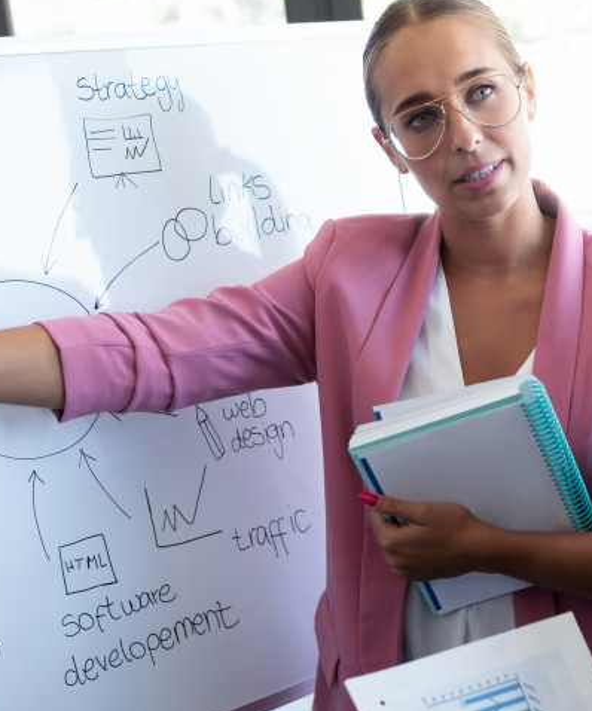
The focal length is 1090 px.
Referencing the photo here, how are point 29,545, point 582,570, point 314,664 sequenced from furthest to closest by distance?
point 314,664 > point 29,545 > point 582,570

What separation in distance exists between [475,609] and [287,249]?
0.67 metres

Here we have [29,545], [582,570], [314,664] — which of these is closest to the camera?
[582,570]

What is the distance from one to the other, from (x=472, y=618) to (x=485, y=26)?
697 mm

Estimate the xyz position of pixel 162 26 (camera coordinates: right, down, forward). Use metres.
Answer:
(-0.32, -0.79, 2.64)

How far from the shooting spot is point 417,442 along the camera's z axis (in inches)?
45.7

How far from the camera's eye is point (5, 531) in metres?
1.39

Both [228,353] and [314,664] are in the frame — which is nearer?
[228,353]

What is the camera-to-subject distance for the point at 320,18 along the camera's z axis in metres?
2.61

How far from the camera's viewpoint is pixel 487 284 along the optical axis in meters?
1.35

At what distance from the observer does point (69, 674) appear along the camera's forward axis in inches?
56.2

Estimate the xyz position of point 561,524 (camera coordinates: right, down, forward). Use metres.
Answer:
(0.30, 0.19, 1.23)

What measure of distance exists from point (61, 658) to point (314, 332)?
0.54m

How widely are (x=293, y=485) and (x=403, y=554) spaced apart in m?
0.46

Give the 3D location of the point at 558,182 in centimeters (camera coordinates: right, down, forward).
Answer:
(64, -42, 264)

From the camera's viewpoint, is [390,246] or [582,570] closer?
[582,570]

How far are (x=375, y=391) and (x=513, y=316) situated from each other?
0.19 meters

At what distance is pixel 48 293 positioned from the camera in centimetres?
143

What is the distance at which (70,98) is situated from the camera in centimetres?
148

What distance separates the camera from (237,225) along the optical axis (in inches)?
64.4

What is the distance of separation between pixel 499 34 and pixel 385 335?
15.2 inches

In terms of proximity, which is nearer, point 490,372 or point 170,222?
point 490,372

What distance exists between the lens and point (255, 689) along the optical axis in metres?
1.60
